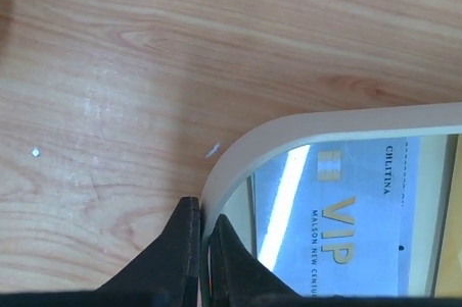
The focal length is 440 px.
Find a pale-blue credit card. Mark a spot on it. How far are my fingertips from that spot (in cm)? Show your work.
Where the fingertips would meet: at (210, 220), depth ≈ 14.9 cm
Pale-blue credit card: at (335, 187), depth ≈ 16.0 cm
Ahead = object depth − fingertip depth = 16.0 − 14.9 = 1.1 cm
Right of the fingertips ≈ 4.5 cm
Down from the fingertips ≈ -1.1 cm
Distance = √(ahead² + right² + down²) = √(1.1² + 4.5² + (-1.1)²) = 4.8 cm
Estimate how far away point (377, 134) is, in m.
0.14
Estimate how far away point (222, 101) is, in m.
0.16
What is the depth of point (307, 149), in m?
0.15
